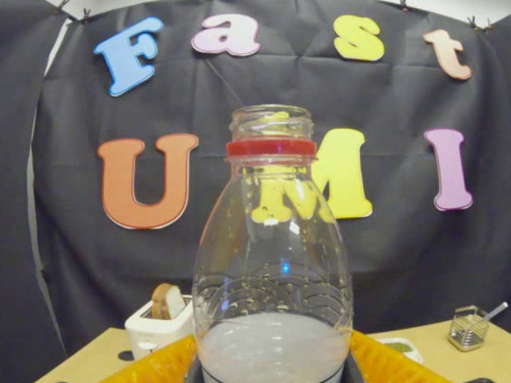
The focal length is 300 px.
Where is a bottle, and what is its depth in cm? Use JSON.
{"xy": [271, 270], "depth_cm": 9.3}
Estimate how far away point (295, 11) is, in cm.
77.2
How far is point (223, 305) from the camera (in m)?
0.095
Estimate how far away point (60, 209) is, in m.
0.728
